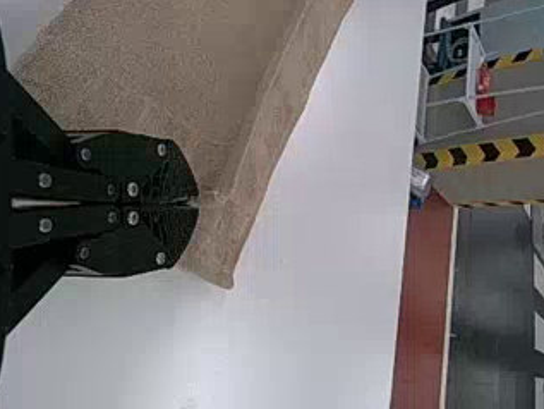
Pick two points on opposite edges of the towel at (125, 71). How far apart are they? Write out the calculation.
Actual span ≈ 19.8 cm
Edges: (38, 34), (285, 141)
Span in the image = √((285 - 38)² + (141 - 34)²) = 269 px
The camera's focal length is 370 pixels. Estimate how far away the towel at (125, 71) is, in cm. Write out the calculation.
Depth = focal length × actual span / span in the image = 370 × 19.8 / 269 = 27.2 cm
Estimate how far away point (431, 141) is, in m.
2.492
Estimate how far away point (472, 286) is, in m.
3.443
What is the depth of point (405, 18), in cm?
64.1
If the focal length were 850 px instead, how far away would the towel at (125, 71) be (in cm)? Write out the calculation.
Depth = focal length × actual span / span in the image = 850 × 19.8 / 269 = 62.6 cm
